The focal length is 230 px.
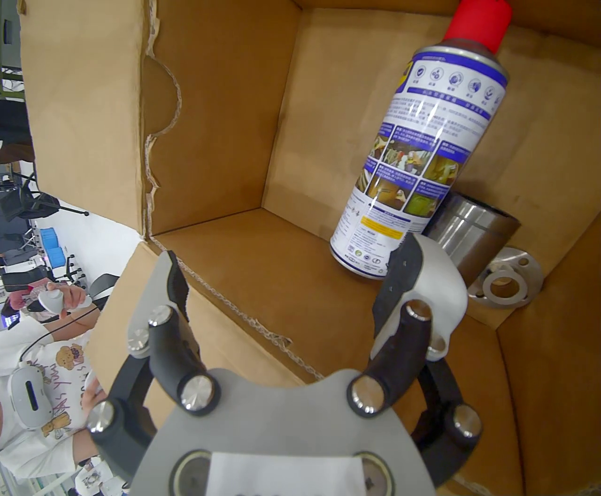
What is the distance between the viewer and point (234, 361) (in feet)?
0.45

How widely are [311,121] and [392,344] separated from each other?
0.23m

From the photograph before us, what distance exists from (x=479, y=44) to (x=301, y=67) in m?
0.16

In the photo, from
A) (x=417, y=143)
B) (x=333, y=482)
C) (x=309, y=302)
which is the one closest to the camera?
(x=333, y=482)

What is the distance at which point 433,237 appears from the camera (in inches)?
6.47

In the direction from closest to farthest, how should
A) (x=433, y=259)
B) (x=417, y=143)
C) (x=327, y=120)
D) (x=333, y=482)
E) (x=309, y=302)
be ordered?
(x=333, y=482)
(x=433, y=259)
(x=417, y=143)
(x=309, y=302)
(x=327, y=120)

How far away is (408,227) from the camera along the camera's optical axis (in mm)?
159

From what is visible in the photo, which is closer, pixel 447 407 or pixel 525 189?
pixel 447 407

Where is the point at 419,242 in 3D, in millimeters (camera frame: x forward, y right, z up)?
(90, 52, -2)

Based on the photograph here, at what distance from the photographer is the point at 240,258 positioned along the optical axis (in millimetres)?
200

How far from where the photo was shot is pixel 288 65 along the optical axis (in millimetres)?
223

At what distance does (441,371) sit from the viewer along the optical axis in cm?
7.2

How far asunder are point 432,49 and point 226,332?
0.21m

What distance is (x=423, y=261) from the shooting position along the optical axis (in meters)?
0.08

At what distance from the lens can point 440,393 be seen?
66 millimetres

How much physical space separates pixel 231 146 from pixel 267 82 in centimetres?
7.2

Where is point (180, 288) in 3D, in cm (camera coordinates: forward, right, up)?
(10.7, -5.3, -2.4)

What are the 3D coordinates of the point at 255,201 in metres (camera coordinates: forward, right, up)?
(0.286, -0.047, 0.047)

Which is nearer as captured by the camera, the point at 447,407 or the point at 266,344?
the point at 447,407

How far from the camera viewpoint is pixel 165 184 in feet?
0.59

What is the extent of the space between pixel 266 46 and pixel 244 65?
32mm

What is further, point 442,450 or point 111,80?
point 111,80

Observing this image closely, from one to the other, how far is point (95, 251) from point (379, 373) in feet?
10.56
